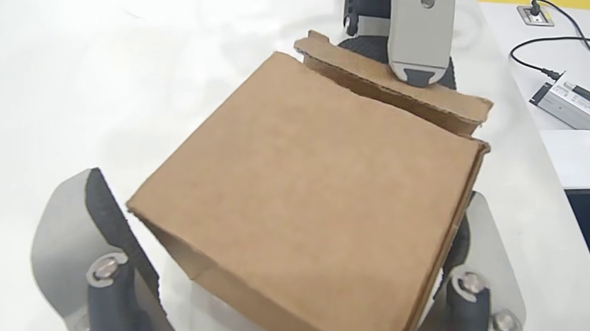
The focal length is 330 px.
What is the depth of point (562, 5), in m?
1.32
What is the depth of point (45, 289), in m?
0.08
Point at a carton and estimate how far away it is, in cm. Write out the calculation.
Pixel: (316, 196)
Endpoints: (180, 145), (447, 252)
Apparent span = √((447 - 180)² + (252 - 145)²) = 288 px
Real span ≈ 8.9 cm
Depth = focal length · real span / apparent span = 330 · 8.9 / 288 = 10.2 cm
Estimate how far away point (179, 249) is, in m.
0.10
